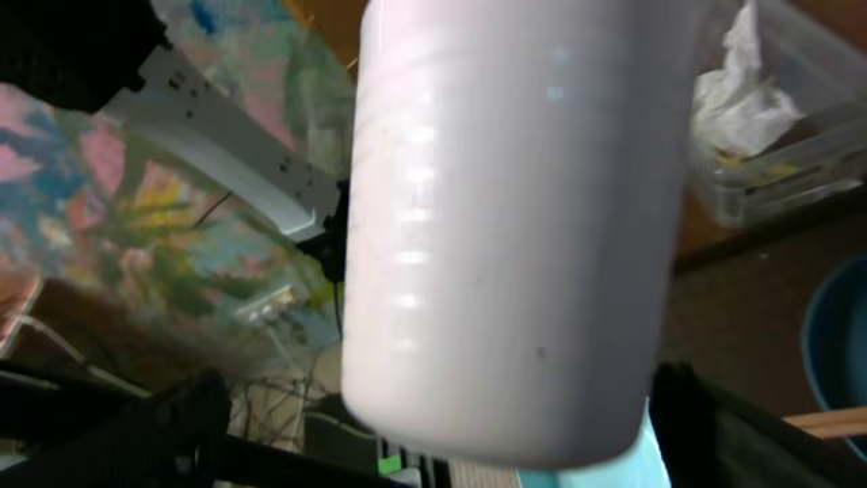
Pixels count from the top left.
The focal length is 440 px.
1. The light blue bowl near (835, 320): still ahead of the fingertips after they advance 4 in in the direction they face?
yes
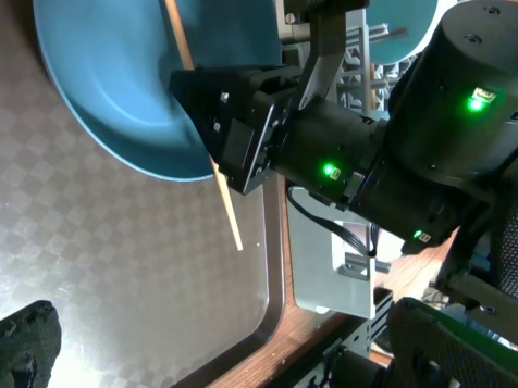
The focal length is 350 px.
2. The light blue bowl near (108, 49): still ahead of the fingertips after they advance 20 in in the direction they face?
no
